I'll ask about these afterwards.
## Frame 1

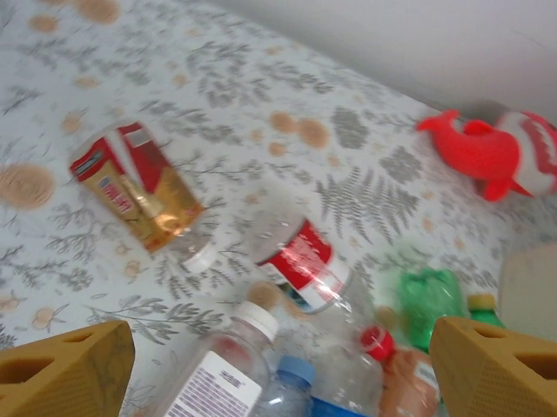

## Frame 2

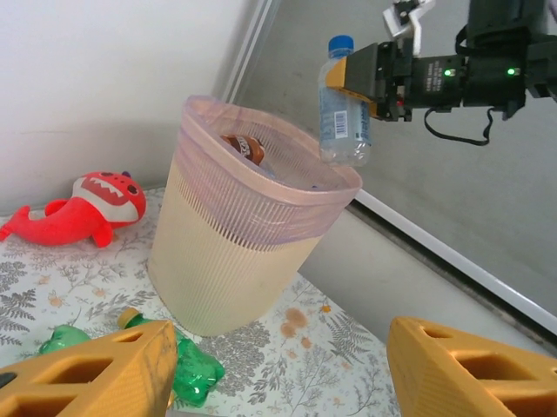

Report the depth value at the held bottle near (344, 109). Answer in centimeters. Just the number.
40.1

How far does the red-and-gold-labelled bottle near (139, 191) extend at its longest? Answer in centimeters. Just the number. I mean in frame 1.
13.1

